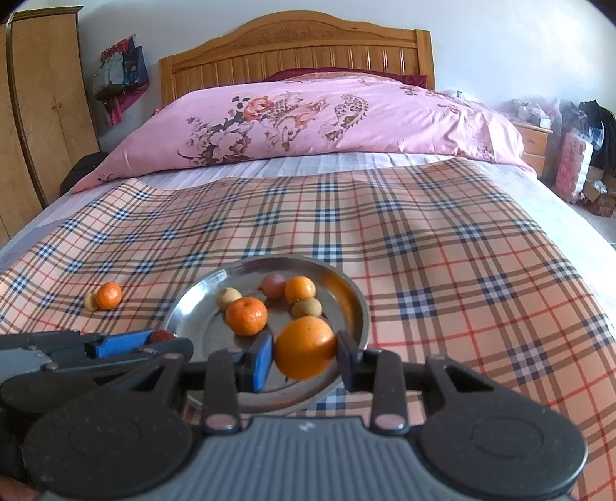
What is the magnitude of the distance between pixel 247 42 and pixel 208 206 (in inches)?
68.66

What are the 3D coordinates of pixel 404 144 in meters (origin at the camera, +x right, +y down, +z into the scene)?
(0.295, -0.384, 0.782)

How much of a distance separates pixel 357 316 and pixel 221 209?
1.226ft

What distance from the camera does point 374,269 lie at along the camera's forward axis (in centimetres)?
35.4

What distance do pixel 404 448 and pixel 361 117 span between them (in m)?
0.908

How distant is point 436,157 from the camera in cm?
74.7

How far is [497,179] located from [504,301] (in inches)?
22.94

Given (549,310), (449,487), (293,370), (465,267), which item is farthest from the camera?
(465,267)

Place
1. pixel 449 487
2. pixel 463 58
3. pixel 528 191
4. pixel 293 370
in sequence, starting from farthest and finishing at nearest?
pixel 463 58 > pixel 528 191 > pixel 293 370 > pixel 449 487

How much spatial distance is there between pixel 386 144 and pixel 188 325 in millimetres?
752

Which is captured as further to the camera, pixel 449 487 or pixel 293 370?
pixel 293 370

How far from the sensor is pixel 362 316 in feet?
0.882

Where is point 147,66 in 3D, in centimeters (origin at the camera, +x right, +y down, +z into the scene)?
(-127.5, -162.7, 159.4)

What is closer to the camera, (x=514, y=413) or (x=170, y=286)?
(x=514, y=413)

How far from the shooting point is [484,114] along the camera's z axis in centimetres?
82.8

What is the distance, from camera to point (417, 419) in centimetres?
17.9

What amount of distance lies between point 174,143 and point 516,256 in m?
0.934

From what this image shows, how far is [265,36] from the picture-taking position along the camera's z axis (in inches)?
58.20

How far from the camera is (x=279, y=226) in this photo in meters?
0.451

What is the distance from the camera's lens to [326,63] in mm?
1577

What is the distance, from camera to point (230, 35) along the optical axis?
146.7 cm

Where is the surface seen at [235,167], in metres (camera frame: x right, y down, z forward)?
(-0.217, -0.311, 0.808)

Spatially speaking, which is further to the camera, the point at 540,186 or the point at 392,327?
the point at 540,186
